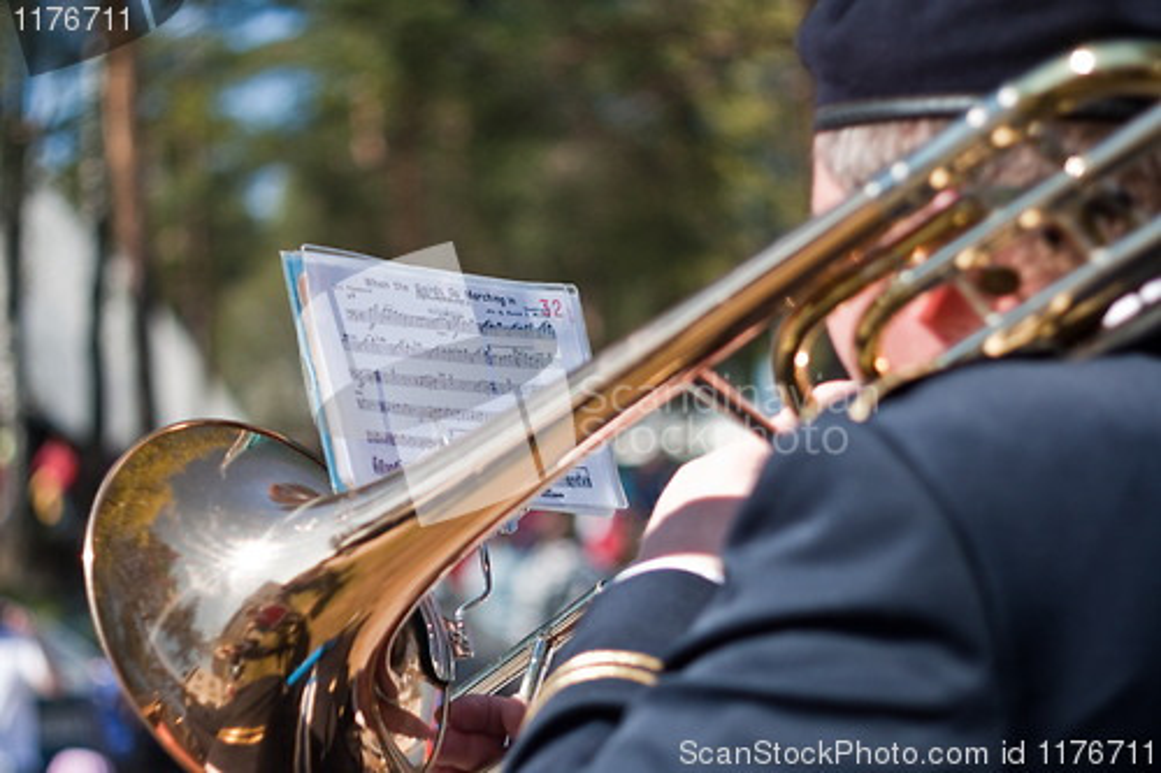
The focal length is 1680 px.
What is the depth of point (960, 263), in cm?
71.9
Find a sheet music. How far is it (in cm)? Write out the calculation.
Location: (433, 363)
Endpoints: (296, 316), (609, 453)
Span in the image = √((609 - 296)² + (453 - 316)²) = 342 px
Real span ≈ 18.5 cm
Depth = focal length × real span / span in the image = 1680 × 18.5 / 342 = 90.9 cm
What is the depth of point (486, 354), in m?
0.940
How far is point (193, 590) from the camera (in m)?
0.887
